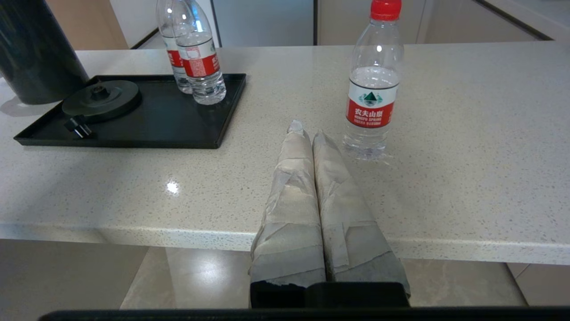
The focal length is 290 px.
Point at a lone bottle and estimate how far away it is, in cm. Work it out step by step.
Pixel: (373, 84)
Endpoints: (349, 75), (399, 82)
Apparent span = √((399 − 349)² + (82 − 75)²) = 50 px
Real span ≈ 5.9 cm
Depth = focal length × real span / apparent span = 290 × 5.9 / 50 = 34.2 cm
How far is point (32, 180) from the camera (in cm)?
41.9
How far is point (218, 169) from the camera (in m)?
0.42
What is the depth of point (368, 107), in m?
0.35
